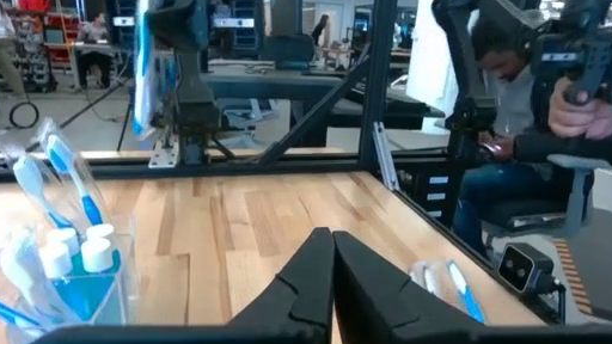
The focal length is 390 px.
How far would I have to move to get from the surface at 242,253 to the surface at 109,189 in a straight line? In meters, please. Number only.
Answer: 0.231
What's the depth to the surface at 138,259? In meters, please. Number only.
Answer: 0.386
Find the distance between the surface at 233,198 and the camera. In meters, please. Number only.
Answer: 0.514
